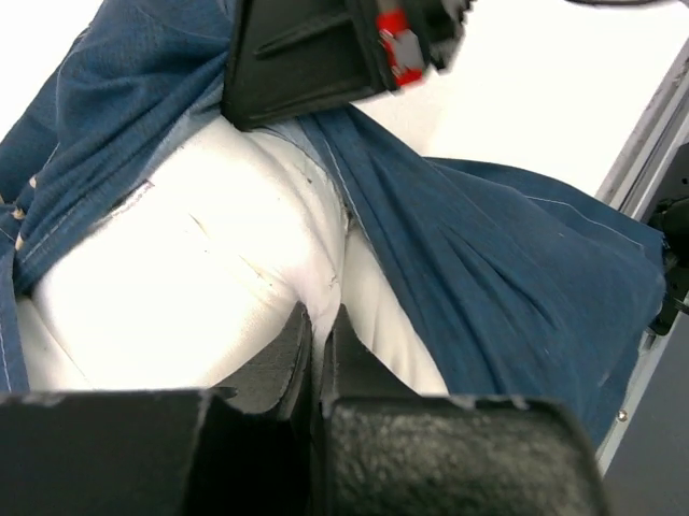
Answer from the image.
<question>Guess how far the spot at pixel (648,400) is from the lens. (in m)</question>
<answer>0.367</answer>
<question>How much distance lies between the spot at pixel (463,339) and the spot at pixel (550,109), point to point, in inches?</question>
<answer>12.5</answer>
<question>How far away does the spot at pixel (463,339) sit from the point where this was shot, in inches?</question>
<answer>6.9</answer>
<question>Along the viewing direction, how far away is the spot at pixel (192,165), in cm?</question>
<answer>16.2</answer>
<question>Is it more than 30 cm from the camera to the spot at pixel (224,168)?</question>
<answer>nope</answer>
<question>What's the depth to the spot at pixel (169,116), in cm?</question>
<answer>16.3</answer>
